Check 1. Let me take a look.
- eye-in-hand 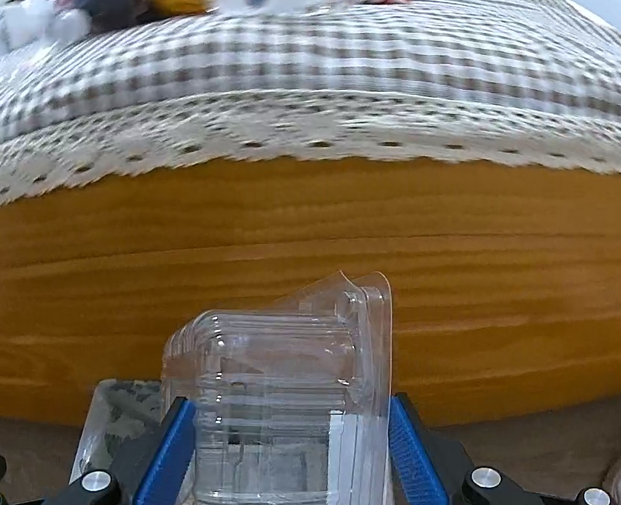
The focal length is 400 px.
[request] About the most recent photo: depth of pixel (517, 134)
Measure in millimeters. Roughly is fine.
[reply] 189
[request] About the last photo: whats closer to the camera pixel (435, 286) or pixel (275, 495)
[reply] pixel (275, 495)
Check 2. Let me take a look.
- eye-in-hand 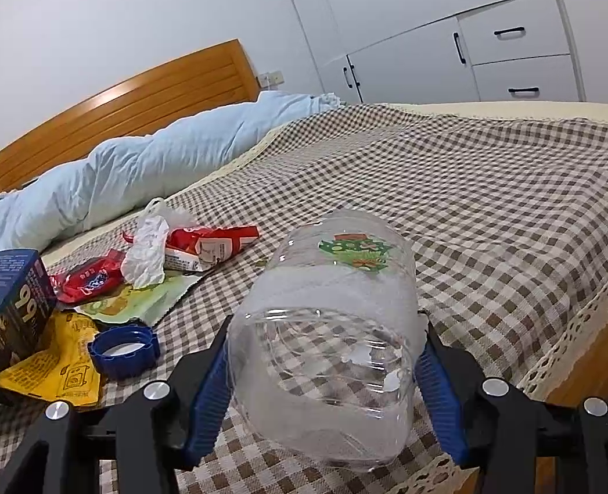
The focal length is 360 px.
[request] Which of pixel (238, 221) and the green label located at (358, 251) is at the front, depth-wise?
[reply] green label located at (358, 251)
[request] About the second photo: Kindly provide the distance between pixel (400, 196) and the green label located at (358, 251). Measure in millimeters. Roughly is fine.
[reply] 254
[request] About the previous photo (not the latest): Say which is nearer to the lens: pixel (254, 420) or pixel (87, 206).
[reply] pixel (254, 420)
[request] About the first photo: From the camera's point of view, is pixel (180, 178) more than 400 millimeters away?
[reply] Nope.
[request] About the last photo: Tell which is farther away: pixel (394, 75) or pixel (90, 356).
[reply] pixel (394, 75)
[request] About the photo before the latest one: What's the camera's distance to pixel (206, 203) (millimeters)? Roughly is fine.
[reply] 222
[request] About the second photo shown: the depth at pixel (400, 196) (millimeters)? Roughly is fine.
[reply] 349
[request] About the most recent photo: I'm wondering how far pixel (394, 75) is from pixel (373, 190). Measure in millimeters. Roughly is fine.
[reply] 1392
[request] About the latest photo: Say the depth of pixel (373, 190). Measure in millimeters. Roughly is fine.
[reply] 392
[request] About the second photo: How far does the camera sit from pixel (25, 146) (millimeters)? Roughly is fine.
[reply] 1562
